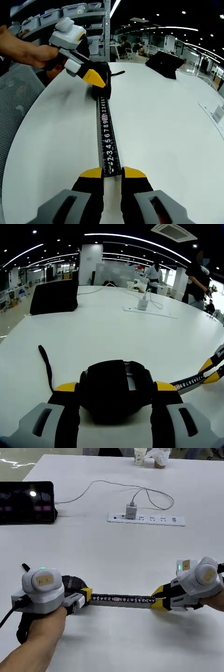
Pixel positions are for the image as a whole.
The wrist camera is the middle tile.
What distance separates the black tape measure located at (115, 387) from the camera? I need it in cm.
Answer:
The black tape measure located at (115, 387) sits about 7.6cm away.
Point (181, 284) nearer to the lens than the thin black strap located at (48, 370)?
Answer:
No
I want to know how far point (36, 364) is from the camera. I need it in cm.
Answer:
16.9cm.
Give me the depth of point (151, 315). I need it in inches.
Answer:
Estimated at 16.9in.
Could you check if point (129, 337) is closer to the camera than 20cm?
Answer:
No
